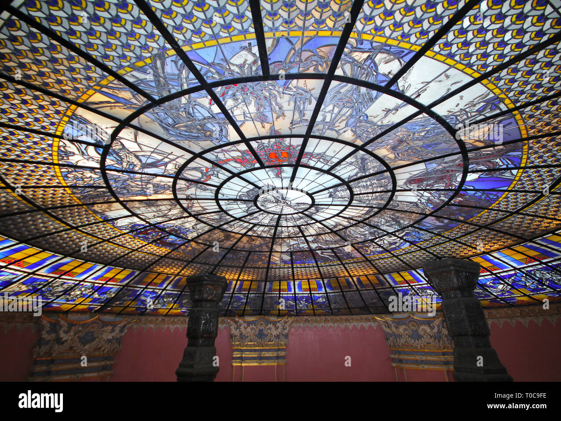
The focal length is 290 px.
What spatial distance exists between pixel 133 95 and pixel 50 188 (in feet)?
12.8

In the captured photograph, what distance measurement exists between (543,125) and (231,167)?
231 inches

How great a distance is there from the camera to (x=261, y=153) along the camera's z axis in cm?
616

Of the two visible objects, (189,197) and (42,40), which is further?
(189,197)

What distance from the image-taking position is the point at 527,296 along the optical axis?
1134 cm

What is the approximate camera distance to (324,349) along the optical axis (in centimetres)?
1620

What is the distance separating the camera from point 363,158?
6.19m

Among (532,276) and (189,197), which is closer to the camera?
(189,197)

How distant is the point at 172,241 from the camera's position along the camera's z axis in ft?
33.3

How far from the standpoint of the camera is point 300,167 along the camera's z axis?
6.66m

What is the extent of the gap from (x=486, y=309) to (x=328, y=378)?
8.58 m

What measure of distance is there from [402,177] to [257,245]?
20.2ft

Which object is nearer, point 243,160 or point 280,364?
point 243,160

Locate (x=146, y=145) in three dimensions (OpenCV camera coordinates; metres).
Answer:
(-2.63, -1.28, 5.61)

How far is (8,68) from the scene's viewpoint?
12.6 ft

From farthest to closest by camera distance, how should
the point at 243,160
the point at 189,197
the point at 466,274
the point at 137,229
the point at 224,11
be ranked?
the point at 137,229 > the point at 189,197 > the point at 243,160 > the point at 466,274 > the point at 224,11

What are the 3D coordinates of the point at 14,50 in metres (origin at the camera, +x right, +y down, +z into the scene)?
(-3.35, -2.02, 3.62)

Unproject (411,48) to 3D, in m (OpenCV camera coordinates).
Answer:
(1.73, -2.14, 3.75)

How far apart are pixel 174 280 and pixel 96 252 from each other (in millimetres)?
4235

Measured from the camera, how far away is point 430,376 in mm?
13935

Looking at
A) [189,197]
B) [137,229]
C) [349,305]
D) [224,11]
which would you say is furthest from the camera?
[349,305]

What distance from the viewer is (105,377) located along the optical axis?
14.2 metres

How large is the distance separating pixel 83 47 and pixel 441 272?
6569 millimetres
